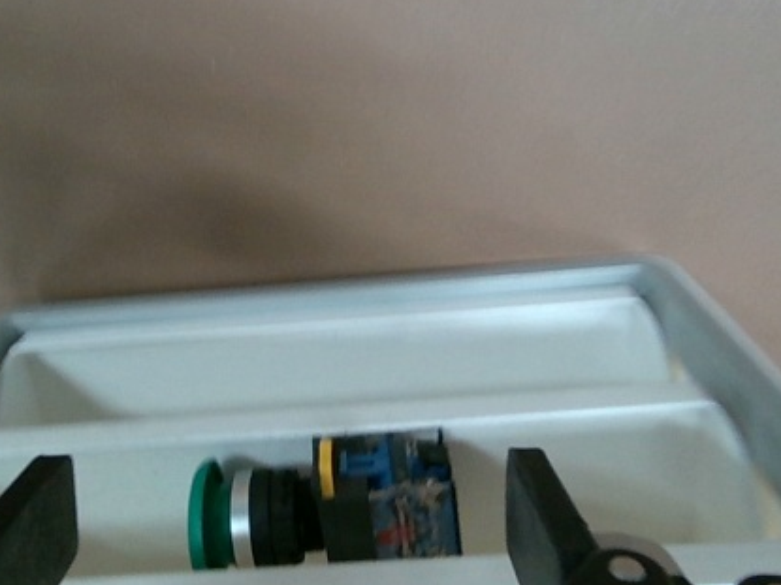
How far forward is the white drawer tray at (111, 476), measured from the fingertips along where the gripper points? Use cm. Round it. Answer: Approx. 6 centimeters
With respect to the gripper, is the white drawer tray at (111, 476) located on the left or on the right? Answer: Left
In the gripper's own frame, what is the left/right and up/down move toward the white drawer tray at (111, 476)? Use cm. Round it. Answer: Left by 6 centimeters / down by 3 centimeters
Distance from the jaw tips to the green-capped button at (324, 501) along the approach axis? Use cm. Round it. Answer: Approx. 3 centimeters
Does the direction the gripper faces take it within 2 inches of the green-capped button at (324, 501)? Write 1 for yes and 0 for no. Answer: 1
